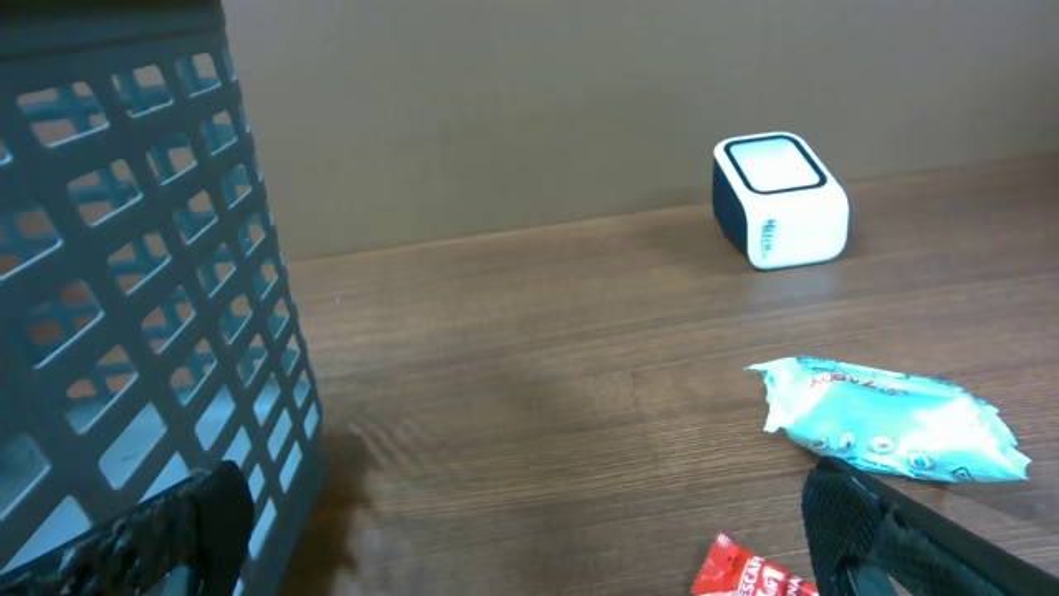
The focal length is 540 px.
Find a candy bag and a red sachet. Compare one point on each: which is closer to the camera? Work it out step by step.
Candy bag: at (902, 422), depth ≈ 27.4 cm
Red sachet: at (730, 570), depth ≈ 24.5 cm
Comparison: 24.5 < 27.4
Closer to the camera: red sachet
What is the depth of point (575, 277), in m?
0.510
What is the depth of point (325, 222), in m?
0.603
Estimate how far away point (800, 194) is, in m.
0.456
